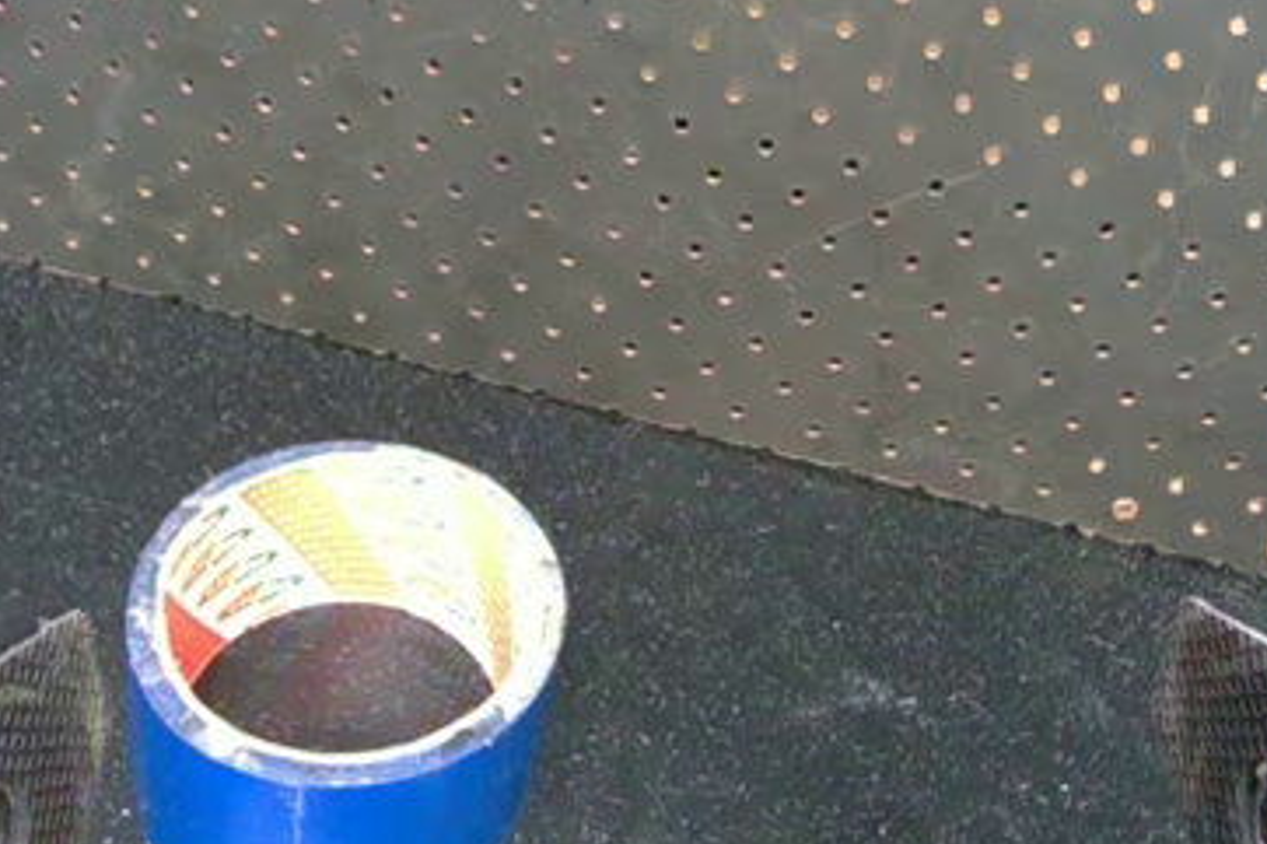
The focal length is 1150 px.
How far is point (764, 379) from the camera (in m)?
0.368
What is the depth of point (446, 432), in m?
0.360
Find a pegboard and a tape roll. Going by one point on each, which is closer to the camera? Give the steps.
Pegboard: at (1034, 103), depth ≈ 31.9 cm
Tape roll: at (341, 523), depth ≈ 27.4 cm
Compare the depths: 27.4 < 31.9
Answer: tape roll
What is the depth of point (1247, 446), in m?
0.350
